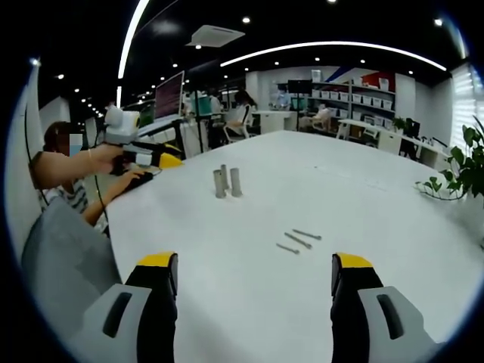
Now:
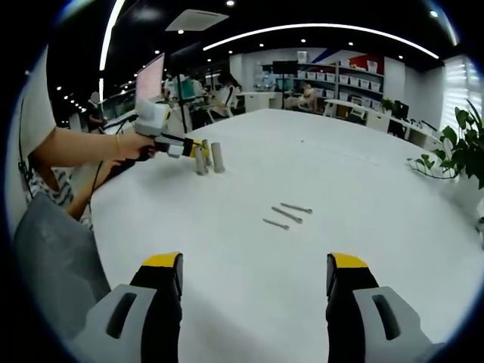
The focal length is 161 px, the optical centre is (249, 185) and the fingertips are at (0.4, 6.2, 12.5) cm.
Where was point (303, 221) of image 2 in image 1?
[313, 247]
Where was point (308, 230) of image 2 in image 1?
[317, 255]
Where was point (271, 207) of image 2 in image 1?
[283, 233]
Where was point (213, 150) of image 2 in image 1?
[232, 175]
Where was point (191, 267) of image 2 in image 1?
[201, 286]
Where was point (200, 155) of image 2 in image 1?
[220, 179]
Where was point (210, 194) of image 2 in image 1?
[227, 217]
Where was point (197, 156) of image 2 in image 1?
[217, 180]
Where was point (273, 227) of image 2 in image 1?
[284, 252]
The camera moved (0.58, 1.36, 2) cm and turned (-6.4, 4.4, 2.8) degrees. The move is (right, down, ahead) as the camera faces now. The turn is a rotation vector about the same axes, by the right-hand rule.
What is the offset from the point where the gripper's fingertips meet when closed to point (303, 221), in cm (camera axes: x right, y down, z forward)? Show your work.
Match in image 1: (313, 247)
Lens distortion: too large to triangulate
Depth by eye ≈ 21.8 cm
Right of the camera ≈ 7.8 cm
Down from the camera ≈ 5.3 cm
From the fingertips = (right, down, depth) - fingertips = (7.8, 5.3, 21.8) - (0.4, 6.2, 12.5) = (7.4, -0.9, 9.3) cm
Between the fingers? no
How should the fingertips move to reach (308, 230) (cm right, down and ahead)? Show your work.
Match in image 1: (317, 255)
Lens distortion: too large to triangulate
Depth by eye ≈ 20.5 cm
Right of the camera ≈ 8.2 cm
Down from the camera ≈ 6.2 cm
From the fingertips = (right, down, depth) - fingertips = (8.2, 6.2, 20.5) - (0.4, 6.2, 12.5) = (7.8, 0.0, 8.0) cm
Between the fingers? no
